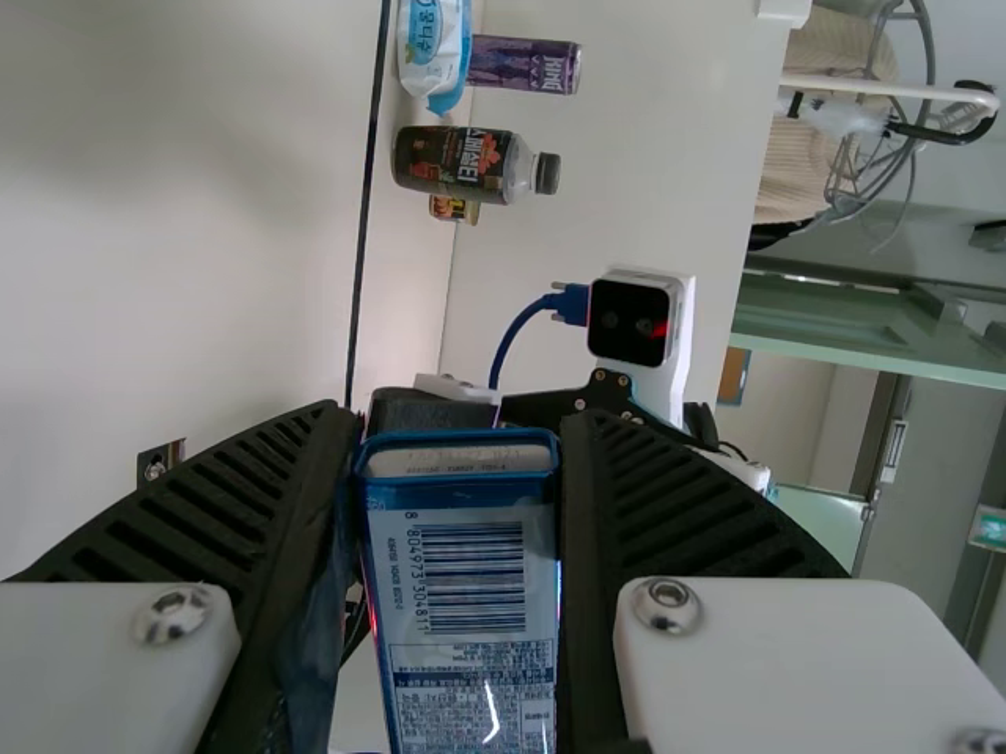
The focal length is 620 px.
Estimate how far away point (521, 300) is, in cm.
83.6
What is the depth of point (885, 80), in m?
1.020
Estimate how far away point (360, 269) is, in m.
0.576
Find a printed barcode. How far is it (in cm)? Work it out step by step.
Position in the image: (473, 561)
Opposite edges: (425, 580), (524, 577)
Apparent size = √((524 - 425)² + (580 - 577)²) = 99 px
True size ≈ 1.8 cm
Depth = focal length × true size / apparent size = 620 × 1.8 / 99 = 11.3 cm
